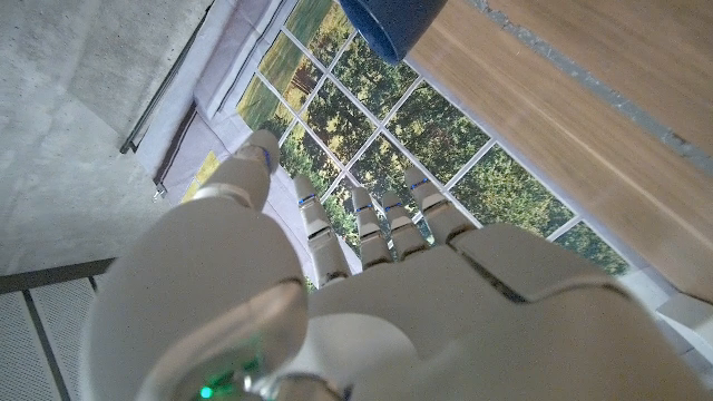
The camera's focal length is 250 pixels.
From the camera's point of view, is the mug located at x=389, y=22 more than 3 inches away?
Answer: Yes.
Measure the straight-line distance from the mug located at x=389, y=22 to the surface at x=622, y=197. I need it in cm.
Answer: Roughly 36.9 centimeters.
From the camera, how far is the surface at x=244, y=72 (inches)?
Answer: Roughly 28.7 inches.
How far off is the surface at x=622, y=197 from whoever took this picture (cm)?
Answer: Roughly 32.7 centimeters.
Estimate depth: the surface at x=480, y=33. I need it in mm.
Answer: Roughly 303 millimeters.
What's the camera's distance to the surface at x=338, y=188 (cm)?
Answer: Roughly 63.4 centimeters.
